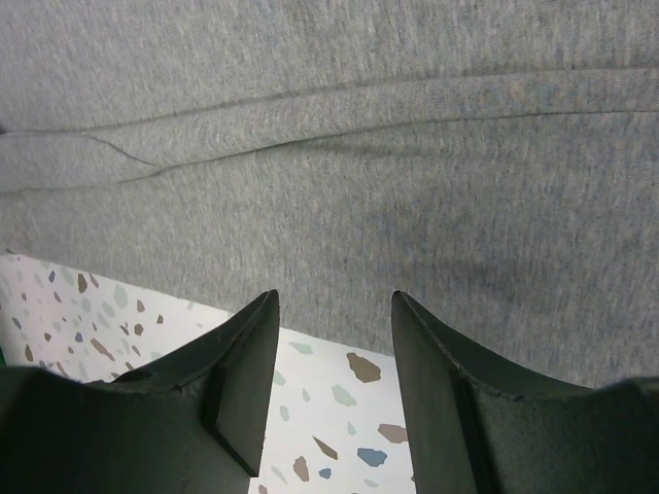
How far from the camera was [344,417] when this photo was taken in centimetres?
22.2

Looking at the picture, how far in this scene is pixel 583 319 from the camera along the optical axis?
14.5 centimetres

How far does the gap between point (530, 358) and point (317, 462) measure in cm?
15.1

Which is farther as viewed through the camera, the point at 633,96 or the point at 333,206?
the point at 333,206

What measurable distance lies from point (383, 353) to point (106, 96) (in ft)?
0.706

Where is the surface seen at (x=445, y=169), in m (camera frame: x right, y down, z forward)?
(0.041, -0.032, 0.152)

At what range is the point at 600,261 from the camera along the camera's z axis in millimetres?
137

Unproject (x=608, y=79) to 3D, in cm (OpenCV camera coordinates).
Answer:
(8.2, -5.3, 12.1)

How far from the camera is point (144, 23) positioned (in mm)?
204

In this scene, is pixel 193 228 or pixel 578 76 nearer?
pixel 578 76

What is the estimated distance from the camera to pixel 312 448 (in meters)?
0.244

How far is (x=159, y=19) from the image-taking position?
19.8 centimetres

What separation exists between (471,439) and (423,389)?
0.115 ft

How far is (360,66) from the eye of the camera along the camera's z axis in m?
0.157

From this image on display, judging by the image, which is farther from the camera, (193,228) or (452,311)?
(193,228)

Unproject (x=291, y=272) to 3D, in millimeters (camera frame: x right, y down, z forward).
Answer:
(-23, 9, 206)

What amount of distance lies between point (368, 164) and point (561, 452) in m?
0.137

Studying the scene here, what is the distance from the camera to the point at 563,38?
0.404 feet

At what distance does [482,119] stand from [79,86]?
9.42 inches

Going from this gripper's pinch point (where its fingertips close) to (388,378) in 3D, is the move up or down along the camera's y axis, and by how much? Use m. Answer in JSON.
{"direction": "down", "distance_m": 0.043}

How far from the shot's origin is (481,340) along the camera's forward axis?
0.167 meters

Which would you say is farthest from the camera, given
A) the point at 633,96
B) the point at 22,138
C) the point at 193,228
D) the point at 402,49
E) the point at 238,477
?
the point at 22,138

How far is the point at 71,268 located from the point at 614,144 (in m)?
0.361

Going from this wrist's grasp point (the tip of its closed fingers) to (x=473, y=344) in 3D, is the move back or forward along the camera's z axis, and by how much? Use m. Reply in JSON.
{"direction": "back", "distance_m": 0.053}

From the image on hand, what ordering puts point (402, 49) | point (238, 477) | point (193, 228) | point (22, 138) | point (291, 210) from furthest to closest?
point (22, 138) → point (193, 228) → point (291, 210) → point (402, 49) → point (238, 477)

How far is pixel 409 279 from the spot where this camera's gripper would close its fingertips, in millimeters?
42

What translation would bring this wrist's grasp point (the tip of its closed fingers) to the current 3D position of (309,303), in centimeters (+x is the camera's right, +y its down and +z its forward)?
(-1.3, 0.7, 5.7)
